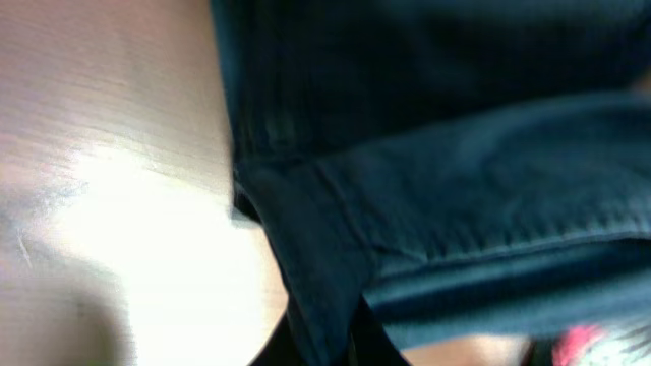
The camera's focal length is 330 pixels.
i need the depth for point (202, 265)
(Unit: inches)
9.1 in

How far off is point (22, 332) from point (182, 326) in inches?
3.5 in

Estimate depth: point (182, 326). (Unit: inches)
9.4 in

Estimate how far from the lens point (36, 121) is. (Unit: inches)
6.8 in

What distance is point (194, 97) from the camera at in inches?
7.7 in

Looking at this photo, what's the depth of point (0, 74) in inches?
6.3 in

